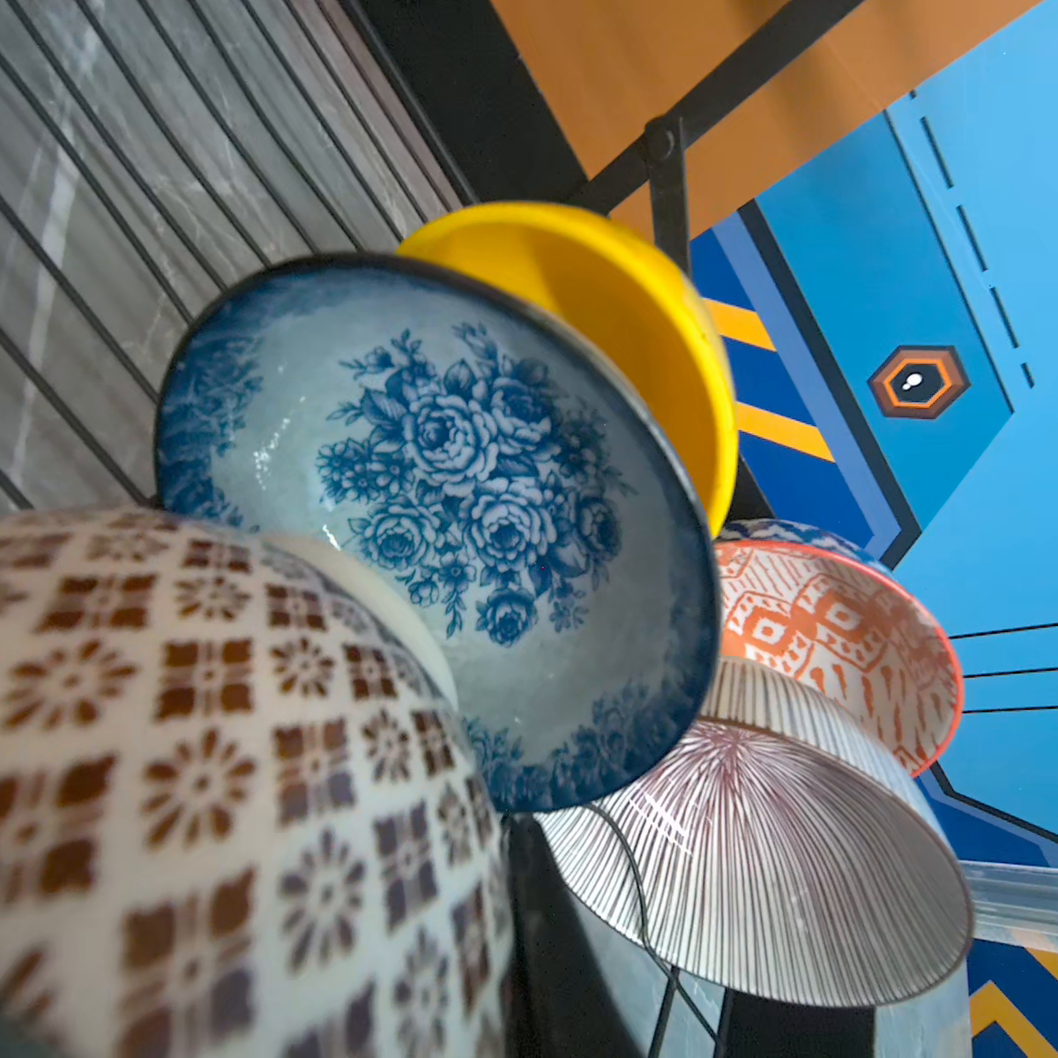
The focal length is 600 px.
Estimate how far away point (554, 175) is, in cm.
22.1
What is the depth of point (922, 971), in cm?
15.5
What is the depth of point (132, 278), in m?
0.169
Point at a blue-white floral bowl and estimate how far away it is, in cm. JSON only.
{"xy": [458, 512], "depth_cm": 15.9}
